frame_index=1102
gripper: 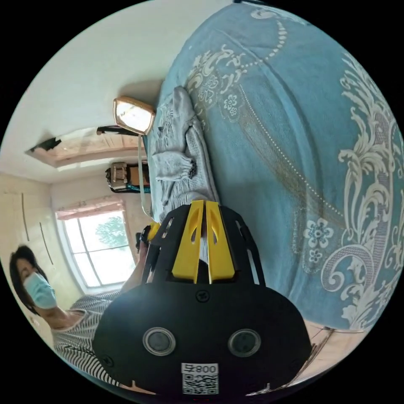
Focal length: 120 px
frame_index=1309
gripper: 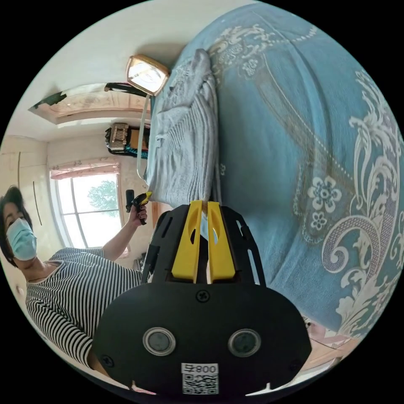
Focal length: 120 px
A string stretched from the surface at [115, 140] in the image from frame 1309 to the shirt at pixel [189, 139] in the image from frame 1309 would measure 2190 millimetres.
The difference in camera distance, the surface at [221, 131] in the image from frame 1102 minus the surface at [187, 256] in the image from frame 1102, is 143 millimetres.
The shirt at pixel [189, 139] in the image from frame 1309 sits 273 millimetres from the camera.
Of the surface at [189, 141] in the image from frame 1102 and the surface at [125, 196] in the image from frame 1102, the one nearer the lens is the surface at [189, 141] in the image from frame 1102.
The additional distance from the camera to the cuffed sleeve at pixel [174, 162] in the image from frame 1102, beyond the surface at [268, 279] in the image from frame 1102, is 226 millimetres.
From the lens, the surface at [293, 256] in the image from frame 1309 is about 107 millimetres away.
